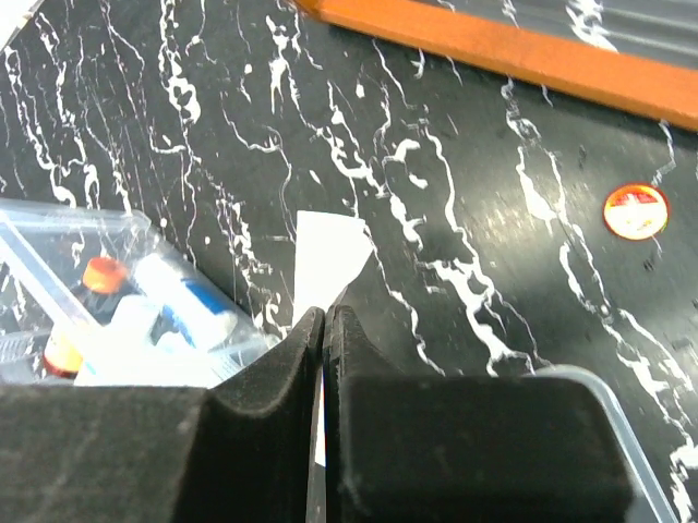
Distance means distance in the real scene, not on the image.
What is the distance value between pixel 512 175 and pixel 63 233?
27.1cm

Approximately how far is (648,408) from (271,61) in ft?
0.976

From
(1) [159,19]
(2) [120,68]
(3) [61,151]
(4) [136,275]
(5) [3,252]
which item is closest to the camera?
(5) [3,252]

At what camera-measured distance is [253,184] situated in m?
0.300

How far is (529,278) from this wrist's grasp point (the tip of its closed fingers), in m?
0.127

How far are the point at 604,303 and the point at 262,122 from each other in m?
0.235

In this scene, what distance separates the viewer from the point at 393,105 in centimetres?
25.2

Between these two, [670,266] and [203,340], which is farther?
[203,340]

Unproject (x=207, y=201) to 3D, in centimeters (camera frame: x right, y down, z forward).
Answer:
(-10.6, -4.8, 31.9)

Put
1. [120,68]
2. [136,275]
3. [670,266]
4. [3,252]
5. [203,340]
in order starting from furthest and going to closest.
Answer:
[120,68] > [136,275] > [203,340] > [3,252] > [670,266]

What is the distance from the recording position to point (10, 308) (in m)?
0.322

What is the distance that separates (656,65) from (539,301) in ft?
0.379

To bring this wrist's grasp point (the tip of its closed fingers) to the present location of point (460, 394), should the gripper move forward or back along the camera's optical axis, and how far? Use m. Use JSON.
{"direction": "back", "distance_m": 0.116}

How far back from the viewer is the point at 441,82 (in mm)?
239

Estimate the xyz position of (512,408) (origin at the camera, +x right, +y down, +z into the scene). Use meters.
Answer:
(0.012, 0.011, 0.033)

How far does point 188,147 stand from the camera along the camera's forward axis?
0.326 meters

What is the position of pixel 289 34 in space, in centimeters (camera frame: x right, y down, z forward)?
(-4.0, -15.3, 28.1)

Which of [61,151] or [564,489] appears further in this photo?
[61,151]

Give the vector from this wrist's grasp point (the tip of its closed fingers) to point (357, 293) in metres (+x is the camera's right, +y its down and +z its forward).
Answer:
(0.013, 0.001, 0.119)

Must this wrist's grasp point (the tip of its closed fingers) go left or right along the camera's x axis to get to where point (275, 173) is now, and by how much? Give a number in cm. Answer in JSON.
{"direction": "left", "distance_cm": 4.2}

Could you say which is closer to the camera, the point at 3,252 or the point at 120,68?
the point at 3,252

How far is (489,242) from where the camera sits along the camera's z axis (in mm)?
232

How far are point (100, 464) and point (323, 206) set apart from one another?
252mm

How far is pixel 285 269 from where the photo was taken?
11.49 inches

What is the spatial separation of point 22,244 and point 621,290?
308 millimetres

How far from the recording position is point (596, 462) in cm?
3.0

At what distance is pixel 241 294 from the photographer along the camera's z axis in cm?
30.9
